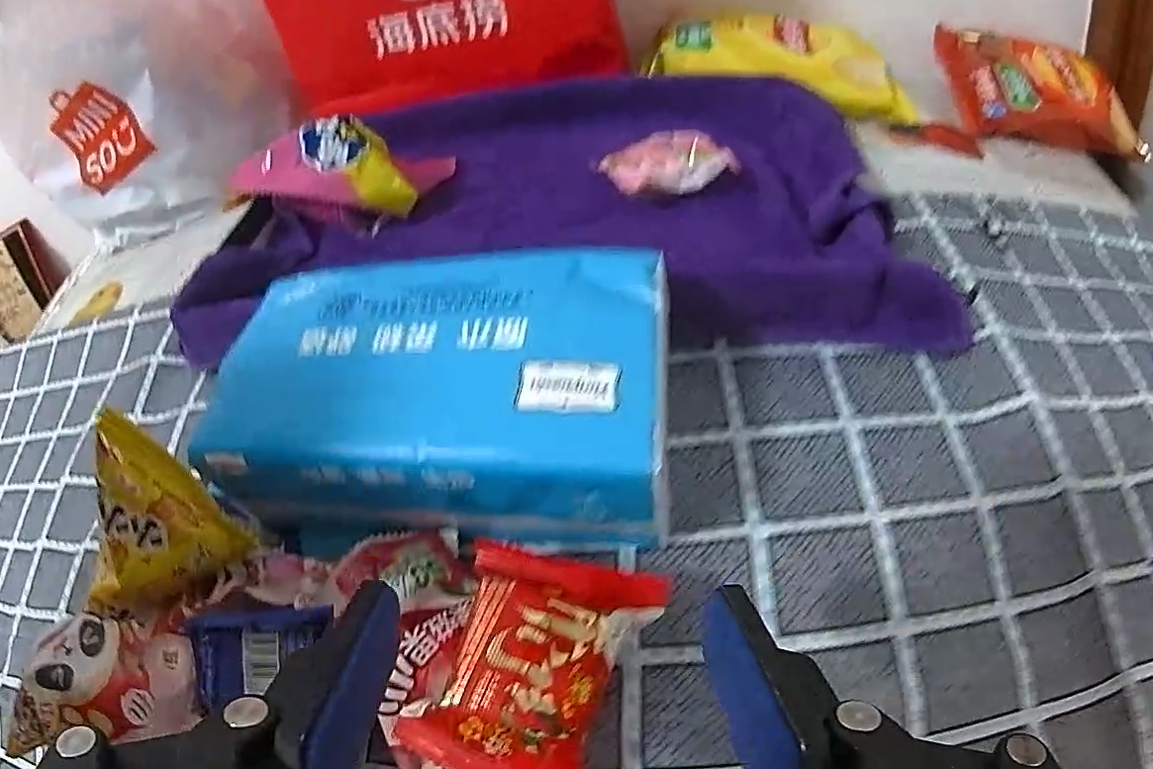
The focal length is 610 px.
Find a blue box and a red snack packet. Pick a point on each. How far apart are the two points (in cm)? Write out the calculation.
Blue box: pixel (474, 392), depth: about 16.8 cm
Red snack packet: pixel (513, 718), depth: about 14.2 cm
Offset across the image: about 8.4 cm
Depth offset = 16.8 - 14.2 = 2.6 cm
Total distance = sqrt(offset across the image^2 + depth offset^2) = sqrt(8.4^2 + 2.6^2) = 8.8 cm
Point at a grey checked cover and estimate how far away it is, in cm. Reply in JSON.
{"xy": [952, 530], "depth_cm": 17.3}
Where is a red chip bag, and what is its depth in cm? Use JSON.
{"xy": [1018, 88], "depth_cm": 29.6}
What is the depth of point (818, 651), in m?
0.162
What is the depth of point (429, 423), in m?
0.166
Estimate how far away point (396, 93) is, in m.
0.364
